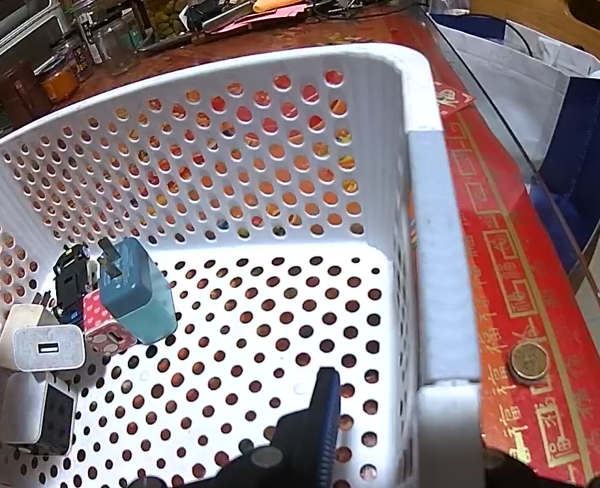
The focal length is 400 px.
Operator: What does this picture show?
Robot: A white plastic basket full of holes holds several chargers or plug adapters and sits on a red table covering with gold patterns, with a dark gripper in the foreground.
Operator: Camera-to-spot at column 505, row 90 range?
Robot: 44.3 cm
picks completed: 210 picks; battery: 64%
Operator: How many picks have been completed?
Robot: 210 picks
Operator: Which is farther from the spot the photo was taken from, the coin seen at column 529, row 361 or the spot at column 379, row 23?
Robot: The spot at column 379, row 23
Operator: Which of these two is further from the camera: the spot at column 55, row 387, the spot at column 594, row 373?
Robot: The spot at column 55, row 387
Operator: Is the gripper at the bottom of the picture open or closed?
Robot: It looks closed
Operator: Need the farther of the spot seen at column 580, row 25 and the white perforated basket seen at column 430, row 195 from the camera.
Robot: The spot seen at column 580, row 25
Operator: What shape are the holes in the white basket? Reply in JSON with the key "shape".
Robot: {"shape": "round"}
